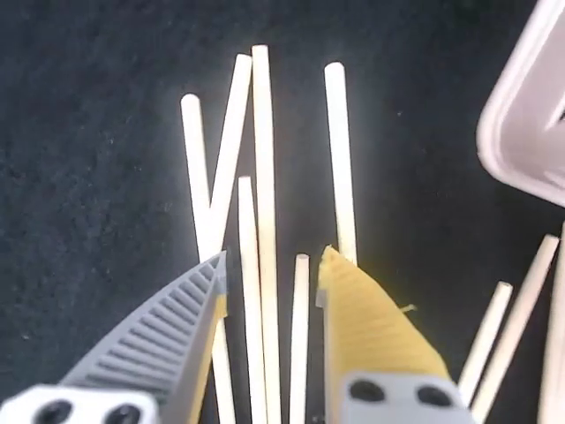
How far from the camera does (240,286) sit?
138 millimetres

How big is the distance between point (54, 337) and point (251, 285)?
7.2 cm

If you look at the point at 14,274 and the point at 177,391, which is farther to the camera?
the point at 14,274

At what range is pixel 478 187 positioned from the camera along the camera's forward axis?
130mm

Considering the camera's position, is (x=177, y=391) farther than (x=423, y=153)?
No

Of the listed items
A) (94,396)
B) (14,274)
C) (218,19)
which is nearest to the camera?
(94,396)

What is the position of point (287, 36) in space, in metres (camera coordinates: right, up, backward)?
(0.004, 0.049, -0.115)

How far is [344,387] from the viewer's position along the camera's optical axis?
0.078m

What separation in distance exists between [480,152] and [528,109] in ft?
0.061

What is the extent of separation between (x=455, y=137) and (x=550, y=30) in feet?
0.122

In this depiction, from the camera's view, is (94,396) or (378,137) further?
(378,137)

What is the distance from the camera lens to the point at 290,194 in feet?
0.423

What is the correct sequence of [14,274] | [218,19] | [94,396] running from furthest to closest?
[14,274] → [218,19] → [94,396]

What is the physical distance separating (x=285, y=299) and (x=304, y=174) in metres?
0.045

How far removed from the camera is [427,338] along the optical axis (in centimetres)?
14.7

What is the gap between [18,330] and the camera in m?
0.139

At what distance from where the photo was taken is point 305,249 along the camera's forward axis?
13.5 centimetres

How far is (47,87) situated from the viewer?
4.60 inches

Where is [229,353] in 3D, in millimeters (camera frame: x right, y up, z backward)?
(-16, -53, -146)

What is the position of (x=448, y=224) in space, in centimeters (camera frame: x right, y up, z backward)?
(5.8, -0.6, -13.4)

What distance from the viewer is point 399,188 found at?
130mm

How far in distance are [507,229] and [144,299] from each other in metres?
0.125

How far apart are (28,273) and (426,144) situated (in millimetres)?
136
